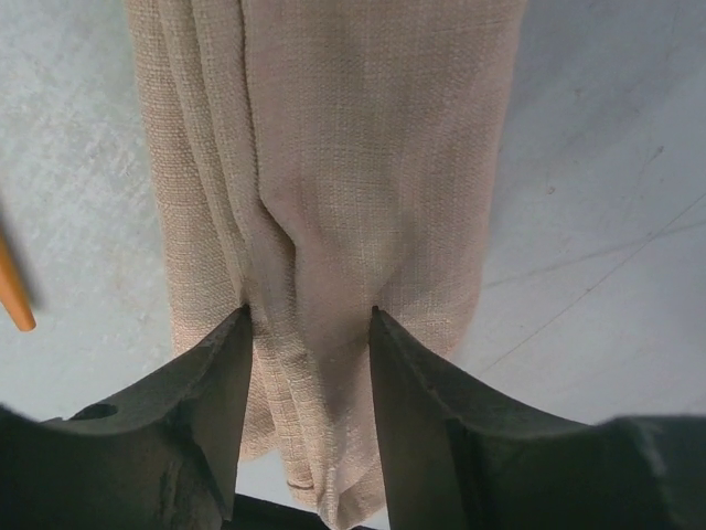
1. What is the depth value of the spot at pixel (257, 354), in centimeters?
14.9
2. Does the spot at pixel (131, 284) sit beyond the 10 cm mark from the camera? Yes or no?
Yes
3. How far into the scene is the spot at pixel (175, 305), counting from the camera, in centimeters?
14.1
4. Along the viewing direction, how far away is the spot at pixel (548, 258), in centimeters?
18.2
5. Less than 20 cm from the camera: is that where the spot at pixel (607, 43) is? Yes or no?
Yes
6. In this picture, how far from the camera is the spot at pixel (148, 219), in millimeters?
133
